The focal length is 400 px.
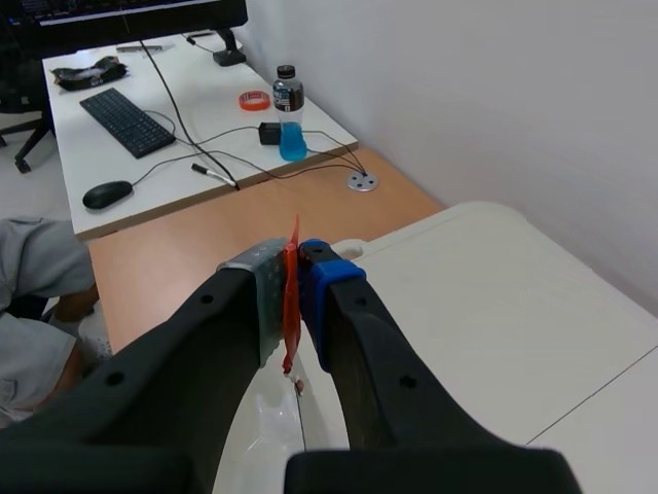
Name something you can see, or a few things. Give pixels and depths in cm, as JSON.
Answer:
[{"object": "mouse", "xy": [108, 195], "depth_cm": 89.1}, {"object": "keyboard", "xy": [129, 120], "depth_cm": 112.7}]

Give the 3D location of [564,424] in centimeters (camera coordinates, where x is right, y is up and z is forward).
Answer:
(20.6, -16.1, 35.5)

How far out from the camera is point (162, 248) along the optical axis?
2.666 ft

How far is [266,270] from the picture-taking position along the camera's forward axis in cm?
10.9

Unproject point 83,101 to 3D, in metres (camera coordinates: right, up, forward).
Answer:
(-0.771, 0.440, 1.220)

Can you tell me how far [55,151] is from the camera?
236.1 centimetres

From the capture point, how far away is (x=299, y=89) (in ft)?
2.90

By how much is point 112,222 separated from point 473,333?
77.2 centimetres

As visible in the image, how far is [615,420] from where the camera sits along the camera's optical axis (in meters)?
0.36

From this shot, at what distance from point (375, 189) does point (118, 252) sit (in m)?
0.57

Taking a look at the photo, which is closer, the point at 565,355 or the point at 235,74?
the point at 565,355

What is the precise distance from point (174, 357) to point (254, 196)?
88.1cm

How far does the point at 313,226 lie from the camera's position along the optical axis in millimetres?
852

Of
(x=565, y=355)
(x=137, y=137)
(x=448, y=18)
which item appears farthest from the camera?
(x=137, y=137)

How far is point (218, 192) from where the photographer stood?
94.2 cm

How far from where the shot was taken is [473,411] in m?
0.36

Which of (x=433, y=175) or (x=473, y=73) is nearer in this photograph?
(x=473, y=73)

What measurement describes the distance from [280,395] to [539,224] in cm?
52.5
